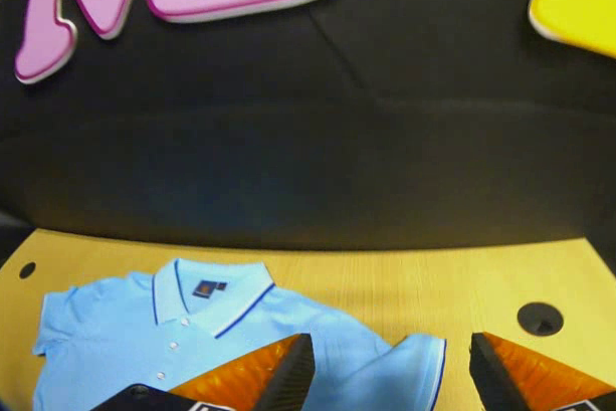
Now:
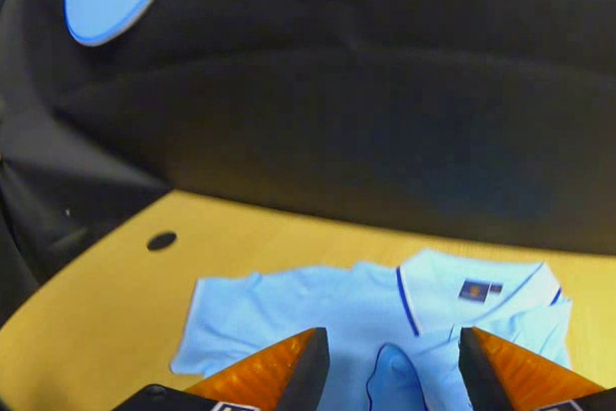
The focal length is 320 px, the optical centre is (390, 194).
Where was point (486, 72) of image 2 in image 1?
[130, 124]
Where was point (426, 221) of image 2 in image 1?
[170, 235]
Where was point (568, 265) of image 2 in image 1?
[294, 262]
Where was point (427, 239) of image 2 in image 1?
[182, 250]
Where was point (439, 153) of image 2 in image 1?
[138, 184]
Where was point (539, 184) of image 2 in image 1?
[212, 197]
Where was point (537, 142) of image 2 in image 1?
[185, 165]
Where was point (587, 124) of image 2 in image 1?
[210, 144]
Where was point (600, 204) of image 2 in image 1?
[275, 207]
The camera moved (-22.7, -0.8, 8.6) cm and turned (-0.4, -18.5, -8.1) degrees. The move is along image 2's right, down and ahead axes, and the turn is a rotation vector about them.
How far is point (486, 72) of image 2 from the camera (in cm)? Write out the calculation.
Match in image 1: (130, 124)
Lens distortion: too large to triangulate
Estimated depth ≈ 21.2 cm
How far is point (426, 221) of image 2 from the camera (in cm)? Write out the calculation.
Match in image 1: (170, 235)
Lens distortion: too large to triangulate
Estimated depth ≈ 37.4 cm
